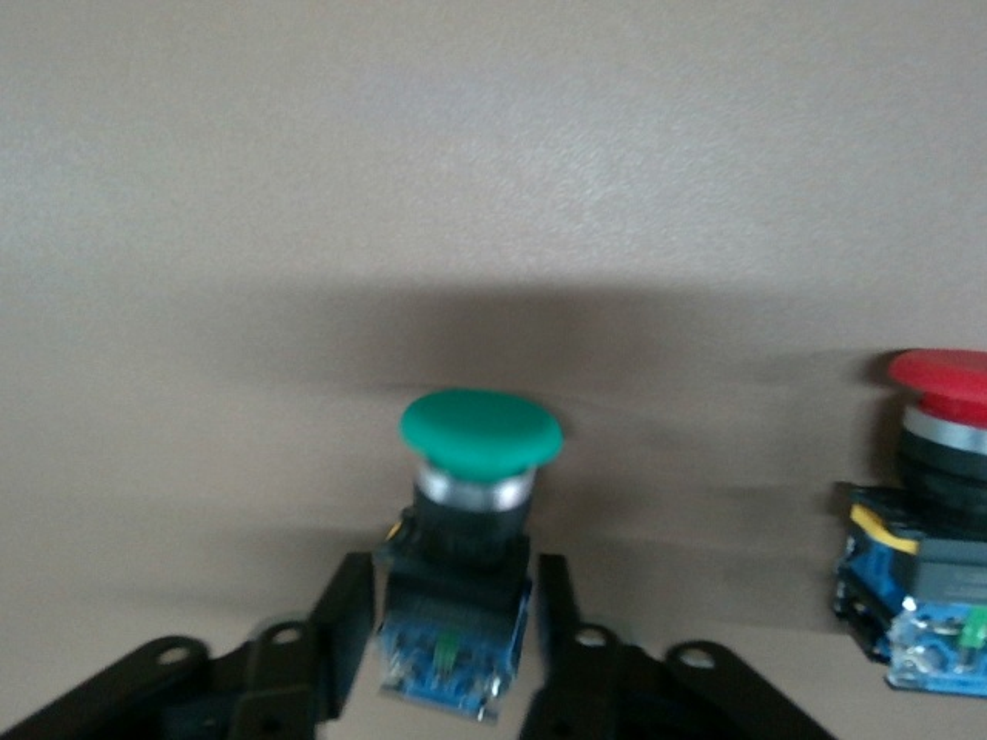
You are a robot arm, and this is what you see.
Left or right of the gripper: the red-capped button @ (941, 509)?
right
What is the current distance between the fingertips and the green-capped button @ (478, 429)? I need it in centimeters.
5.2 centimeters
Tell me how far into the scene the red-capped button @ (941, 509) sits, measured from the camera. I need it in centimeters.
13.9 centimeters
